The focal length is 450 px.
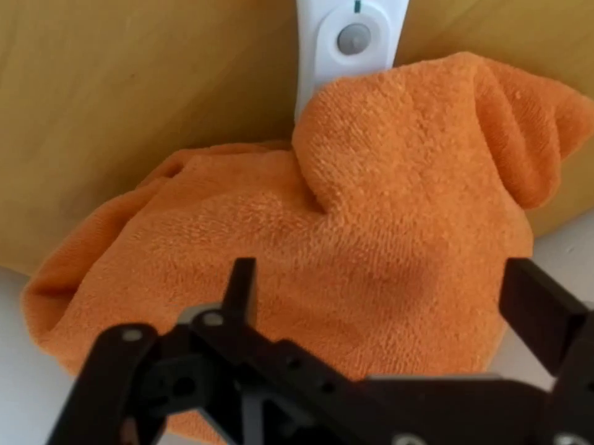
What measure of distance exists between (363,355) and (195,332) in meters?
0.094

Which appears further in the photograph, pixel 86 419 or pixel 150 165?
pixel 150 165

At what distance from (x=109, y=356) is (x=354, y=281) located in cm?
9.8

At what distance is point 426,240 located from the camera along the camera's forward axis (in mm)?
173

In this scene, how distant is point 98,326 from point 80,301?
1.5cm

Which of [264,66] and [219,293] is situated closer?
[219,293]

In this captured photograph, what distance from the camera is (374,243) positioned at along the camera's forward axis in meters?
0.167

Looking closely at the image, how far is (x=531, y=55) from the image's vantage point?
0.853ft

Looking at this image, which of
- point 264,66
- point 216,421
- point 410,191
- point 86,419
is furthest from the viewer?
point 264,66

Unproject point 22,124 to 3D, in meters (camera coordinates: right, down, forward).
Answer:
(-0.156, -0.056, 0.256)

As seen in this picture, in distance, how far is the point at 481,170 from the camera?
20.0 centimetres

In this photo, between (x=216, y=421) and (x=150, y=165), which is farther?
(x=150, y=165)

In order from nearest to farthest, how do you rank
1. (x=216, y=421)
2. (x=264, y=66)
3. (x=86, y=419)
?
(x=86, y=419), (x=216, y=421), (x=264, y=66)

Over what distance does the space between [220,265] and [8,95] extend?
16.3 cm

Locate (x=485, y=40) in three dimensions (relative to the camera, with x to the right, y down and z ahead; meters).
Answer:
(0.103, -0.100, 0.250)

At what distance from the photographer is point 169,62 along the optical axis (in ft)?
0.785

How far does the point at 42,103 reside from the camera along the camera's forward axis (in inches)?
9.78

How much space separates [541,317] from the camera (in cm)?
13.5

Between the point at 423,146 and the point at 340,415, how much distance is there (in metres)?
0.132

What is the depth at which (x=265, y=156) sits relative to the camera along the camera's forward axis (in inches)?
8.20

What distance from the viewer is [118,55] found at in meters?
0.234

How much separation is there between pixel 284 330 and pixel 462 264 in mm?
77

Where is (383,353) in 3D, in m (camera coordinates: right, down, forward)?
(0.035, 0.053, 0.183)
